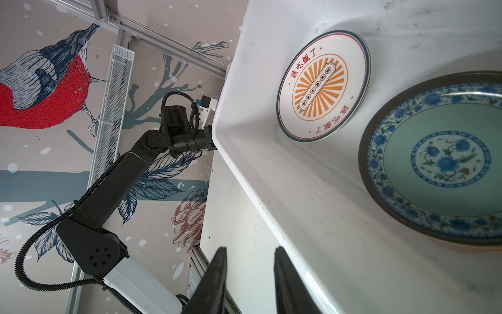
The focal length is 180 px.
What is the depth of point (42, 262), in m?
0.530
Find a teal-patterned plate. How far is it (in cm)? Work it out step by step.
Location: (431, 146)
Endpoints: (430, 80), (430, 235)
Size in the image = 235 - 80 = 155 px
Physical size ≈ 14.9 cm
Distance = focal length · physical size / size in the image = 180 · 14.9 / 155 = 17.3 cm
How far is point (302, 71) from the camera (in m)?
0.353
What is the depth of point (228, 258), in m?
0.525
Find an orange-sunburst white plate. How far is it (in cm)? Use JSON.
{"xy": [326, 76], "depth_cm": 30.6}
